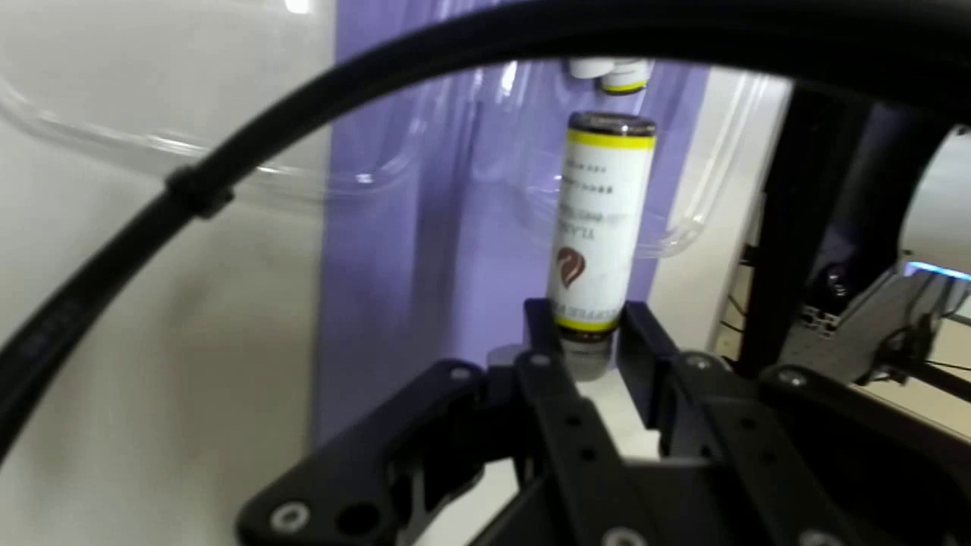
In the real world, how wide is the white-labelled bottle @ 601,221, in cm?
2.3
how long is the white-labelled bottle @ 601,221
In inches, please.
3.1
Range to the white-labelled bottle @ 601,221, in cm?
15.0
